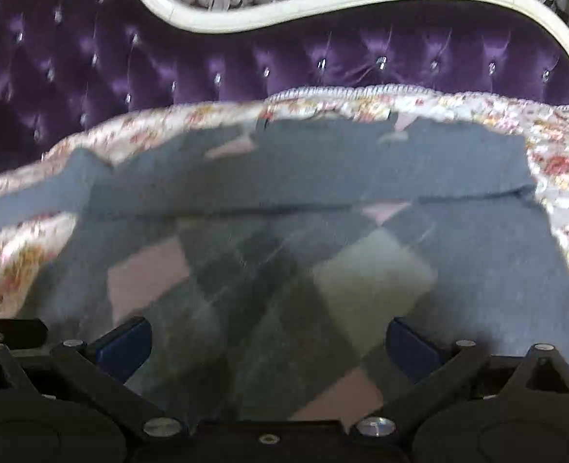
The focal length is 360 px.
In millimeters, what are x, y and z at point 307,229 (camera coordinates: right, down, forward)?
(14, -1, 224)

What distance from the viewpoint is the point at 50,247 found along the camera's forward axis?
28.3cm

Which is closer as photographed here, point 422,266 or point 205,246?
point 422,266

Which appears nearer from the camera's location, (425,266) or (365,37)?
(425,266)

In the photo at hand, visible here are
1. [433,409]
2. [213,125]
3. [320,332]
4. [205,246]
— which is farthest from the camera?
[213,125]

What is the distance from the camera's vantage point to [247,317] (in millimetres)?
176

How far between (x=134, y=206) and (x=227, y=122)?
0.22 m

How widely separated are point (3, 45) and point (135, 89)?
0.32m

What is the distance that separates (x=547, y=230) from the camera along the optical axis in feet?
0.62

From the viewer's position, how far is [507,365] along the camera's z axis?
0.07 metres

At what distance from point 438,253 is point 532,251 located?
0.06 m

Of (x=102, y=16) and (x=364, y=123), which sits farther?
(x=102, y=16)

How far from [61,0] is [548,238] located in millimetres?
820

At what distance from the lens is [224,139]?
1.310 feet

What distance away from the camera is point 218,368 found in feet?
0.51

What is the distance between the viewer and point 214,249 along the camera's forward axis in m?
0.23

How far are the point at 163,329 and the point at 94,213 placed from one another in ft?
0.57

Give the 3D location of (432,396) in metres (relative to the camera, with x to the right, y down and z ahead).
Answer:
(0.031, 0.034, 0.064)

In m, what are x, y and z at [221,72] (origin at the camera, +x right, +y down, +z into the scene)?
(-0.108, -0.278, 0.585)

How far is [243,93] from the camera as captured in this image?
23.29 inches

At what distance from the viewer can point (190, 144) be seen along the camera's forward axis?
0.40 m

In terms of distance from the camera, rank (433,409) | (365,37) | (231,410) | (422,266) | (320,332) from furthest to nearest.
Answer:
(365,37)
(422,266)
(320,332)
(231,410)
(433,409)

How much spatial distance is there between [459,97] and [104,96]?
619 mm
